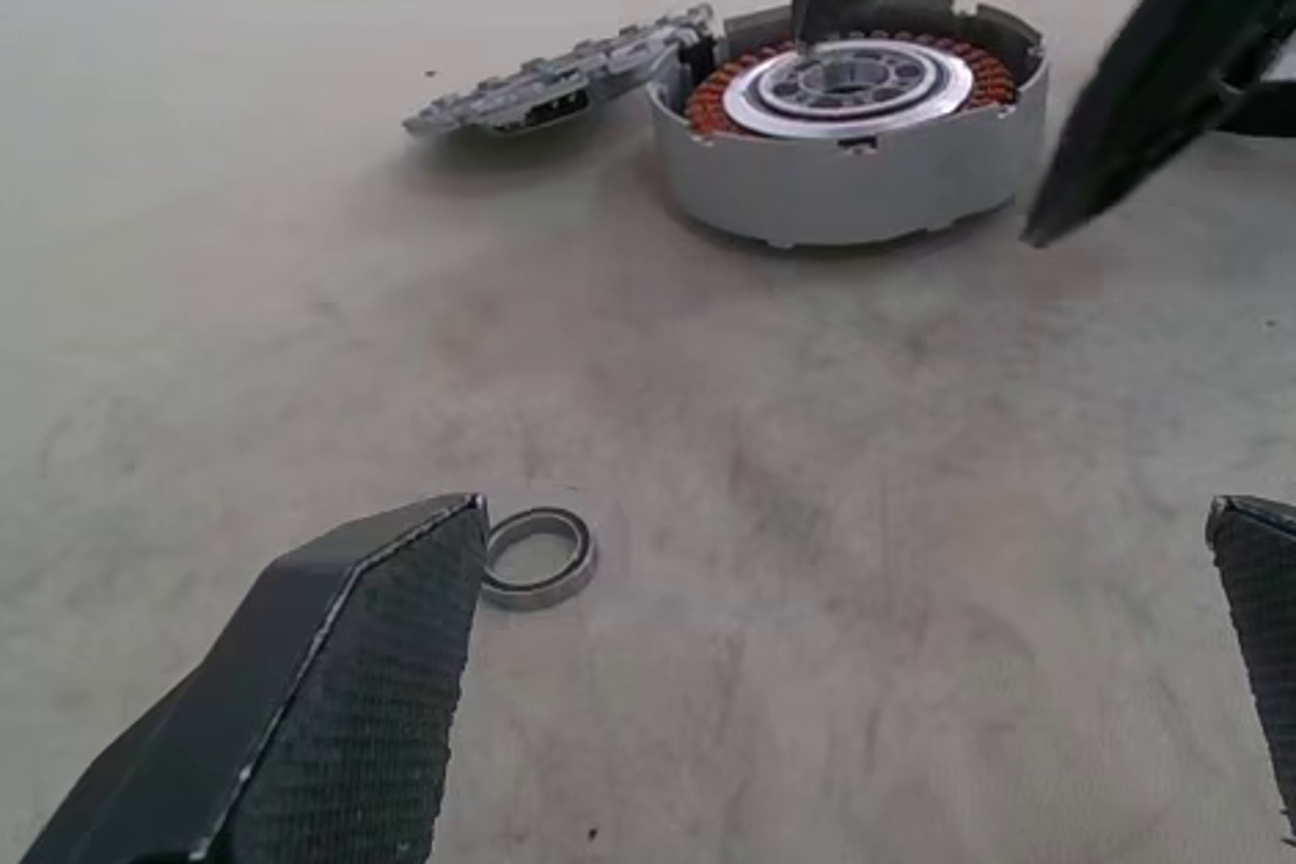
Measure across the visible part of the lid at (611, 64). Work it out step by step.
Real span ≈ 8.0 cm
Edges: (429, 137), (710, 25)
Span in the image = √((710 - 429)² + (137 - 25)²) = 302 px
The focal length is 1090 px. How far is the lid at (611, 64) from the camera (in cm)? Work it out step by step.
Distance from the camera = focal length × real span / span in the image = 1090 × 8.0 / 302 = 28.9 cm
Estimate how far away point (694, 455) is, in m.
0.18
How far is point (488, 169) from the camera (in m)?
0.28
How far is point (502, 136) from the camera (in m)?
0.28
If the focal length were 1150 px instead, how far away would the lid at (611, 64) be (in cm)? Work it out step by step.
Distance from the camera = focal length × real span / span in the image = 1150 × 8.0 / 302 = 30.5 cm
